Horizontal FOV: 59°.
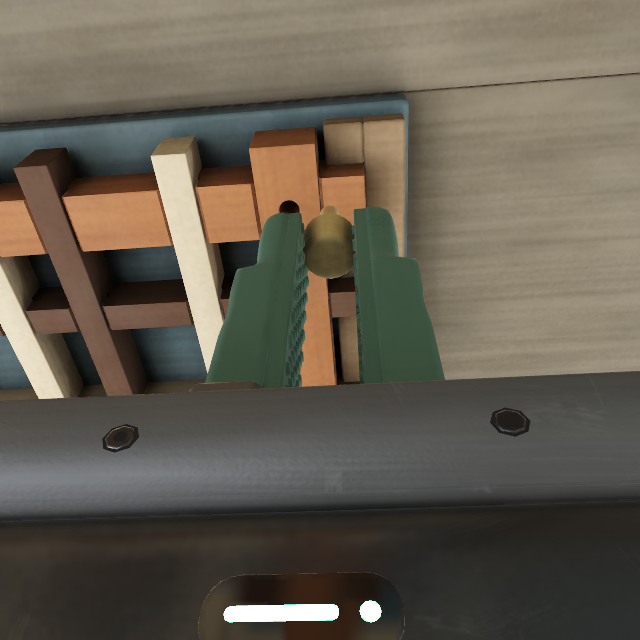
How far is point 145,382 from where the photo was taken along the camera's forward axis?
268 mm

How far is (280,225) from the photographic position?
149mm

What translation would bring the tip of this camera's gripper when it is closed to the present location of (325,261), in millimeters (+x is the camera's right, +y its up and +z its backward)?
(-1, -7, 8)

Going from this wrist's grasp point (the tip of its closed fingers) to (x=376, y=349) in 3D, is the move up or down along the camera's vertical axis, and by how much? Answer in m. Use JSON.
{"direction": "down", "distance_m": 0.028}

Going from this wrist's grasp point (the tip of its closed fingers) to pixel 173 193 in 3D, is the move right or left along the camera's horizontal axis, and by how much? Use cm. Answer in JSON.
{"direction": "left", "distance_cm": 5.4}

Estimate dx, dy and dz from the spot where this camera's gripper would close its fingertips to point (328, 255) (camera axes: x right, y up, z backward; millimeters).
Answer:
(-1, -5, 9)

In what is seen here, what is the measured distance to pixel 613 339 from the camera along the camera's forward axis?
26.6cm

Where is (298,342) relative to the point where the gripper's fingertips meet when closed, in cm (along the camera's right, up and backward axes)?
(-0.8, -2.8, 3.7)

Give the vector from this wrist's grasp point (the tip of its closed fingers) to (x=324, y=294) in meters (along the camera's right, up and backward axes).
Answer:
(-0.001, -0.013, -0.057)

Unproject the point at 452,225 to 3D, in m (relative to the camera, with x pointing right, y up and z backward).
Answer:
(0.055, 0.039, -0.232)

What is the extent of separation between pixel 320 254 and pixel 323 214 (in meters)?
0.013

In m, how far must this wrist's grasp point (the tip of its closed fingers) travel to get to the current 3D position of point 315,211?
0.040

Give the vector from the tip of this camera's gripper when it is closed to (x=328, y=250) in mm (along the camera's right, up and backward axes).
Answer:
(-1, -4, 10)

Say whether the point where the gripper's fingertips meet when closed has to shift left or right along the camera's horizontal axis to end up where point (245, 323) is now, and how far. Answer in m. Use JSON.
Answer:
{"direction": "left", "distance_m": 0.018}

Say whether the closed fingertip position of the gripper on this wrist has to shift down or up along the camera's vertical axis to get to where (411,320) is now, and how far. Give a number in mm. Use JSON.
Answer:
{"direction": "down", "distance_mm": 23}

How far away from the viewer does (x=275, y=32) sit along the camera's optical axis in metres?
0.190

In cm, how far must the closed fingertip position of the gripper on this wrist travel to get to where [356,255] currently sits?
2.9

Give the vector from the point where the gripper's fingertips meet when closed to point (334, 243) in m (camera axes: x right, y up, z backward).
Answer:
(0.001, -0.002, 0.011)
